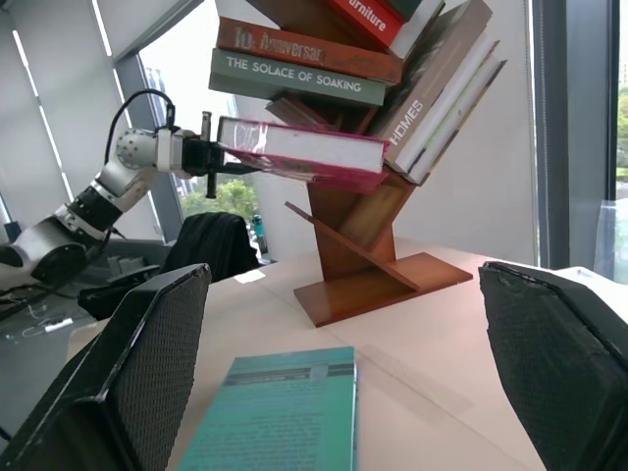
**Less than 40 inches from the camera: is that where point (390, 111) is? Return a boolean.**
True

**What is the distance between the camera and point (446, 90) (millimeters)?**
Its depth is about 508 millimeters.

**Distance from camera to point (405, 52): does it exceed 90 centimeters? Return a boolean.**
False

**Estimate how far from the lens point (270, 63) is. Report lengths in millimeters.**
Its depth is about 446 millimeters.

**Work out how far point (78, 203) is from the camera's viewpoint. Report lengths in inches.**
The depth is 19.1 inches.

